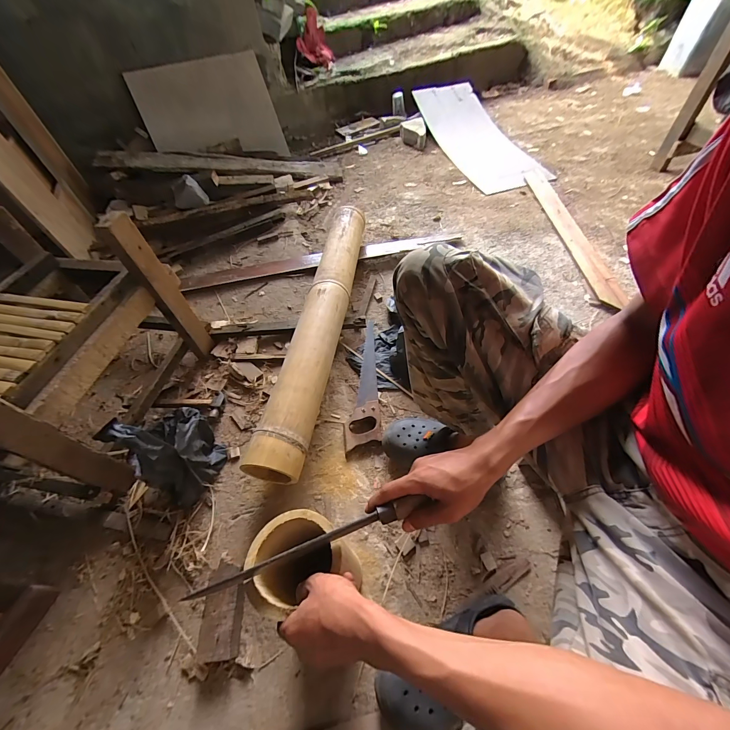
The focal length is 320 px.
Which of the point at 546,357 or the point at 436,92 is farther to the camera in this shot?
the point at 436,92

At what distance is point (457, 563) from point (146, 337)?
3.506ft

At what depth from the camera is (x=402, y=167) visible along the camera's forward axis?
1703 mm

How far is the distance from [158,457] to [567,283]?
49.73 inches

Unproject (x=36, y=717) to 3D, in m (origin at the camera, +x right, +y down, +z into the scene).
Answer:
(-0.547, 0.586, 0.531)

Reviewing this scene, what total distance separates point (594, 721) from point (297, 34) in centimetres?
266.2

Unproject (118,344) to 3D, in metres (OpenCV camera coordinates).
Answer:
(-0.526, -0.045, 0.681)

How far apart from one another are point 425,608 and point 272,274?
3.430ft

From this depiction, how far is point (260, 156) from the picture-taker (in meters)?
1.52

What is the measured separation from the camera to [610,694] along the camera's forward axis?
0.711 feet

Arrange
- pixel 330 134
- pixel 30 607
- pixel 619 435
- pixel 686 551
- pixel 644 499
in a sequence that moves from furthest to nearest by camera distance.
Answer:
pixel 330 134 → pixel 30 607 → pixel 619 435 → pixel 644 499 → pixel 686 551

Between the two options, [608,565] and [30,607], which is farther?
[30,607]

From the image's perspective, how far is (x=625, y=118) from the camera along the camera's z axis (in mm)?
1887

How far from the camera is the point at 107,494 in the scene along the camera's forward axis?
2.222 feet

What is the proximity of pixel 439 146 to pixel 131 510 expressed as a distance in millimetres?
2191

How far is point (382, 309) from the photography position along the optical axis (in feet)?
3.55

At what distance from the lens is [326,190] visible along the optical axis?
152.3 cm

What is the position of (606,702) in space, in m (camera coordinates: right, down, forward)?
(0.161, 0.225, 0.213)

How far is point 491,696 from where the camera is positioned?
23.6cm

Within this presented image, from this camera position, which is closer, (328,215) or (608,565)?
(608,565)

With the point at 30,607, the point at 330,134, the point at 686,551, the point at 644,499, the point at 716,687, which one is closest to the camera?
the point at 716,687

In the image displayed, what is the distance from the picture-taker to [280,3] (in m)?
1.49

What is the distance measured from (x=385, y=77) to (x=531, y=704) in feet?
9.30
